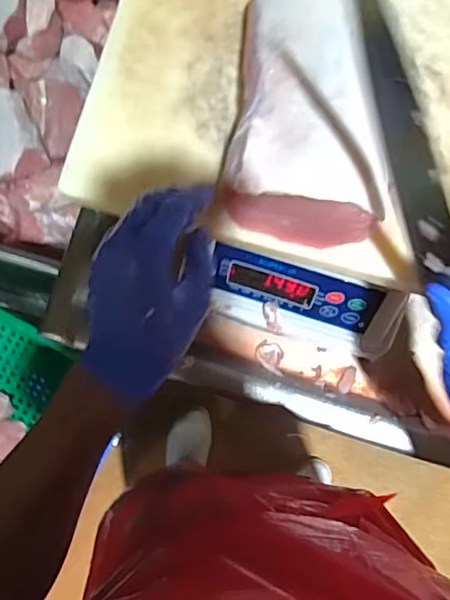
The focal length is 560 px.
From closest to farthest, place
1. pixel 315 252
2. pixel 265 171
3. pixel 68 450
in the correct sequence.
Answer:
pixel 68 450 → pixel 265 171 → pixel 315 252

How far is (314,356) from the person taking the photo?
61.5cm

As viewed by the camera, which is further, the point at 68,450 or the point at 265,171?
the point at 265,171

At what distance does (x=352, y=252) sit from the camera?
452mm

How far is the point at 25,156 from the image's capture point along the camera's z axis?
99.8cm

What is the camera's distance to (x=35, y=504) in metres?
0.357

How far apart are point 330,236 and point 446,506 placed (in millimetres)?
1214

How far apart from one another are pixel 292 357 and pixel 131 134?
28.7cm

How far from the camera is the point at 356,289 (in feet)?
1.719

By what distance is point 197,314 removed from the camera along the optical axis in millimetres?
390

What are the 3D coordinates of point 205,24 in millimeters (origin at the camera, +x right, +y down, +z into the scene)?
(-17, -236, 516)

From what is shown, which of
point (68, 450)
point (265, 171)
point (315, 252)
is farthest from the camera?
point (315, 252)

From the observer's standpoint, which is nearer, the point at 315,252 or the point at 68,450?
the point at 68,450

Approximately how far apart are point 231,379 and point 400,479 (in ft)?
3.284

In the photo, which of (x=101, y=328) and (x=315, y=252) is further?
(x=315, y=252)

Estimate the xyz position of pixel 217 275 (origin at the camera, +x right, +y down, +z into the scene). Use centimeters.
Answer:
(-0.7, -2.1, 55.5)

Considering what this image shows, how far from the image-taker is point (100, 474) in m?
1.362

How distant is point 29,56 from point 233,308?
2.515 feet

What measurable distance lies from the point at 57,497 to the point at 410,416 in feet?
1.274

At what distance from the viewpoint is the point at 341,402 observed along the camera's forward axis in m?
0.596

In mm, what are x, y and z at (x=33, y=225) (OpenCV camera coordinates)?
(-355, -132, 1055)

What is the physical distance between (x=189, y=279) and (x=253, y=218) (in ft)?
0.308

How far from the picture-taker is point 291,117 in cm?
41.8
